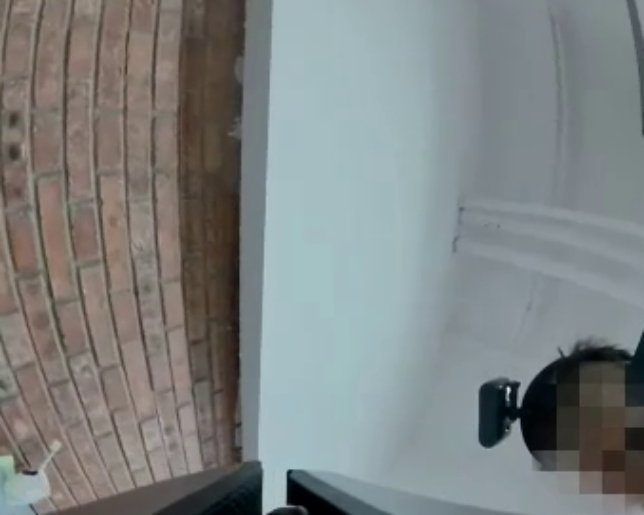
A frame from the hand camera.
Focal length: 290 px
[request] For my depth test, please say which of the spot at pixel column 190, row 417 and the spot at pixel column 263, row 61 is the farther object. Tell me briefly.
[reply] Farther: the spot at pixel column 190, row 417
[request] Depth check: which is nearer the camera, the spot at pixel column 164, row 263 or the spot at pixel column 223, row 367? Tell me briefly.
[reply] The spot at pixel column 164, row 263 is in front.
[request] What is the Euclidean distance between the spot at pixel column 48, row 324 and the spot at pixel column 84, row 474? In millimetres, please. Roughly is fine. Tell me briefly.
[reply] 437 millimeters
[request] How much more distant than the spot at pixel column 48, row 324 is the spot at pixel column 365, row 82? In millimetres, please. Roughly is fine. Tell me briefly.
[reply] Just about 409 millimeters.
[request] Tell me the distance from the camera to the spot at pixel column 84, row 474. In millimetres, please. Roughly is fine. Tell me briefly.
[reply] Depth: 441 millimeters.
